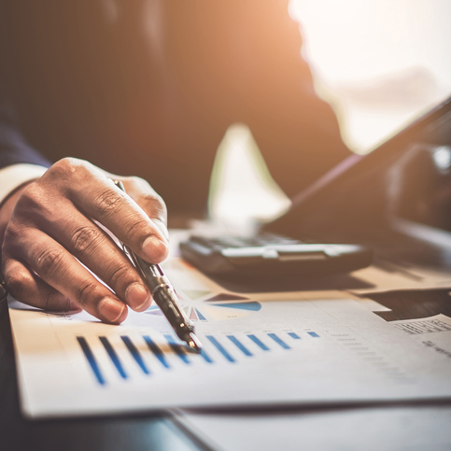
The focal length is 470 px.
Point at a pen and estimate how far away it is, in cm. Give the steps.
Position in the image: (163, 294)
Opposite edges: (113, 180), (197, 352)
Size in the image = √((197 − 113)² + (352 − 180)²) = 191 px
True size ≈ 11.6 cm
Distance = focal length × true size ÷ size in the image = 470 × 11.6 ÷ 191 = 28.5 cm
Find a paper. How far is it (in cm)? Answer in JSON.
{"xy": [230, 358], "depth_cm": 25.3}
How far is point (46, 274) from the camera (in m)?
0.33
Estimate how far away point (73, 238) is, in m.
0.33
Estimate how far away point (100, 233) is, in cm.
33.3
